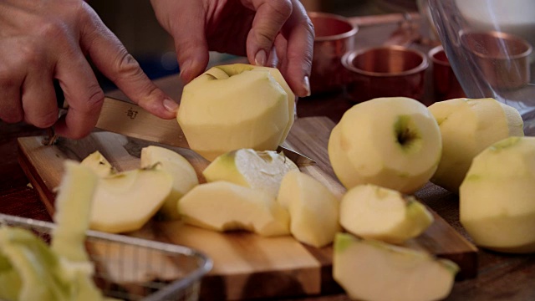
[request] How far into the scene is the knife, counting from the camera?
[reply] Close to 81.0cm.
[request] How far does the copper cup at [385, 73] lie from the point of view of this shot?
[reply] 97.3cm or so.
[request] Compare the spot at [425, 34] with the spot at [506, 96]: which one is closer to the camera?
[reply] I'd say the spot at [506, 96].
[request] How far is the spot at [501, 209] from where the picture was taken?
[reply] The spot at [501, 209] sits about 66.2cm away.
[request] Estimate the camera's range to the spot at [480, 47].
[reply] It's about 82.5cm away.
